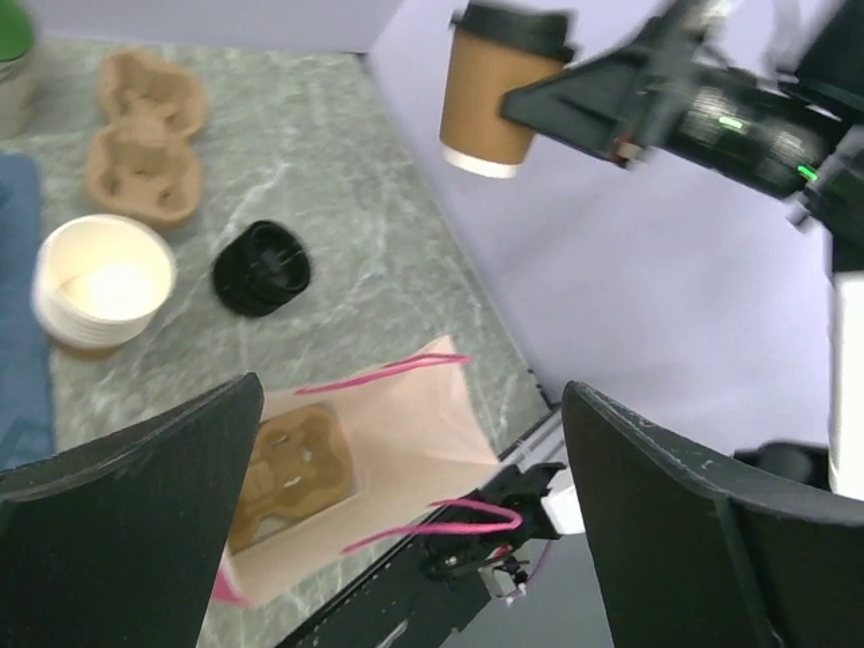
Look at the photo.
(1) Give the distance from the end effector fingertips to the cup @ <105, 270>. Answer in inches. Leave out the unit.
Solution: 13.9
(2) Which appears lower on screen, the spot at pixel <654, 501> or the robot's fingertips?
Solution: the spot at pixel <654, 501>
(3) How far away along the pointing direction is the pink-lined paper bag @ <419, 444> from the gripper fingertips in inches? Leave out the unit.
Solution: 5.5
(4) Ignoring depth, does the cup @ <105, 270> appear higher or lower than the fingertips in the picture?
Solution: higher
